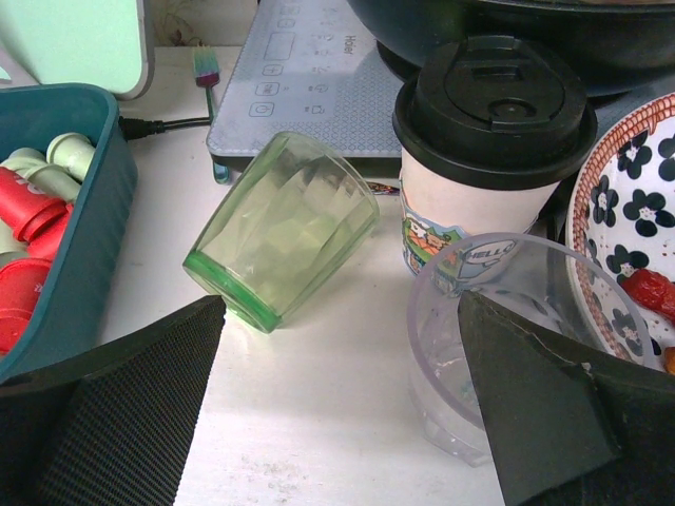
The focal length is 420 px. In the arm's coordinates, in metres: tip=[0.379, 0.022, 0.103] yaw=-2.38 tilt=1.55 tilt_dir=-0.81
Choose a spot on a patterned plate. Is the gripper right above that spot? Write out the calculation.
Patterned plate: pixel (622, 208)
Going straight down, the gripper lands at: (339, 398)
Gap right in the picture ≈ 0.161 m
Gap up in the picture ≈ 0.084 m
Picture right, in the arm's axes = (cos(yaw), sin(yaw)) = (cos(-2.38), sin(-2.38)) = (-0.724, -0.690)
Picture up, in the arm's axes = (-sin(yaw), cos(yaw)) = (0.690, -0.724)
Move = gap right × picture right + gap up × picture up = 0.161 × (-0.724, -0.690) + 0.084 × (0.690, -0.724) = (-0.059, -0.172) m
New position = tip + move = (0.379, 0.022) + (-0.059, -0.172) = (0.320, -0.150) m
Distance to move = √((-0.059)² + (-0.172)²) = 0.182 m
Lined up (within 0.02 m)? 0.182 ≥ 0.02, so no
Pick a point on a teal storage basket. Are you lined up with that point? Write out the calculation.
Teal storage basket: pixel (38, 113)
Going straight down, the gripper lands at: (339, 398)
Gap right in the picture ≈ -0.215 m
Gap up in the picture ≈ 0.187 m
Picture right, in the arm's axes = (cos(yaw), sin(yaw)) = (cos(-2.38), sin(-2.38)) = (-0.724, -0.690)
Picture up, in the arm's axes = (-sin(yaw), cos(yaw)) = (0.690, -0.724)
Move = gap right × picture right + gap up × picture up = -0.215 × (-0.724, -0.690) + 0.187 × (0.690, -0.724) = (0.285, 0.013) m
New position = tip + move = (0.379, 0.022) + (0.285, 0.013) = (0.664, 0.035) m
Distance to move = √(0.285² + 0.013²) = 0.285 m
Lined up (within 0.02 m)? 0.285 ≥ 0.02, so no
